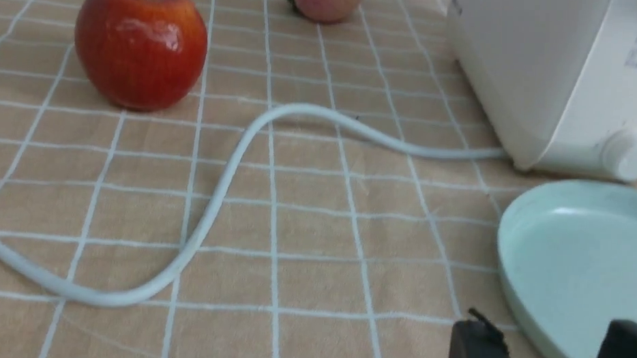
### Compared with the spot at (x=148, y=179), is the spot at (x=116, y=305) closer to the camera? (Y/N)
Y

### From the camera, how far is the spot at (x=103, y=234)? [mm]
about 302 mm

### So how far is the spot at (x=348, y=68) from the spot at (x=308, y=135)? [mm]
about 110 mm

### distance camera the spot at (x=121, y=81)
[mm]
about 374 mm

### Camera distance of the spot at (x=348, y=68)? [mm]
about 512 mm

